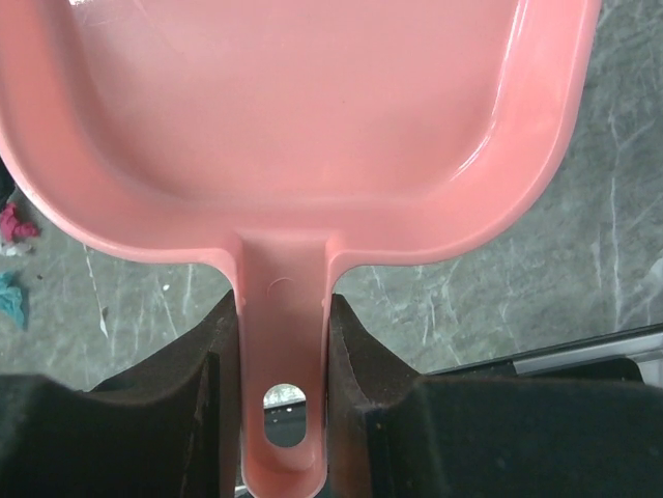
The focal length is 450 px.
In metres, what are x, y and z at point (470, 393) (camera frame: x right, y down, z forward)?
(0.010, 0.011, 0.034)

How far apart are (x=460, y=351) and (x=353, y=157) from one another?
0.278 m

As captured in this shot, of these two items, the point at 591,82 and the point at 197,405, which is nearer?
the point at 197,405

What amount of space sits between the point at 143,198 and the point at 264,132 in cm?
4.1

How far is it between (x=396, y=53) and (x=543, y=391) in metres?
0.117

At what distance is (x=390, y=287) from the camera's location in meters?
0.386

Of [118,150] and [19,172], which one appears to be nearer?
[19,172]

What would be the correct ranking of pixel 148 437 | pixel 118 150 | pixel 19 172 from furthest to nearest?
1. pixel 118 150
2. pixel 19 172
3. pixel 148 437

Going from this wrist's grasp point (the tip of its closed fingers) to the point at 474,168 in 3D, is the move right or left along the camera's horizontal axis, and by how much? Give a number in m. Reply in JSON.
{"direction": "right", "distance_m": 0.057}

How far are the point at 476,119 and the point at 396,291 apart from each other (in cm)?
25.9

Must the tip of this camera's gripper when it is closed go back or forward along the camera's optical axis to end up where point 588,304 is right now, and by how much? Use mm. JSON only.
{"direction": "forward", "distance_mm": 202}

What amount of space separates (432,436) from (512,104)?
118mm

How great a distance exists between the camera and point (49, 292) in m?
0.471

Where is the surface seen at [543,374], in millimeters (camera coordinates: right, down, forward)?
(164, 97, 359)

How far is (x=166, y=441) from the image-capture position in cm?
6.1

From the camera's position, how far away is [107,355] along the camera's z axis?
454 millimetres

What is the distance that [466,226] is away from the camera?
0.124m

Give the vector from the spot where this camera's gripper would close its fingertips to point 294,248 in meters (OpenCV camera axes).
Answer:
(0.004, -0.018, -0.025)

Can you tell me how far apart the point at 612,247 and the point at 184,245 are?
1.112ft

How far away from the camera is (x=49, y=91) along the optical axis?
0.114 metres

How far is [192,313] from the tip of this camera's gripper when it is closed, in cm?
31.0

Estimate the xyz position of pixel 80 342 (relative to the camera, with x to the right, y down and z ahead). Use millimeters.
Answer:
(-268, 100, 462)

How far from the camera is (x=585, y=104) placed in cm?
35.0

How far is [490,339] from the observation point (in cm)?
36.7

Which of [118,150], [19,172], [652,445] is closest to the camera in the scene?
[652,445]

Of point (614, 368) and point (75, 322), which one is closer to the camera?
point (614, 368)

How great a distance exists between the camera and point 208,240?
120 mm
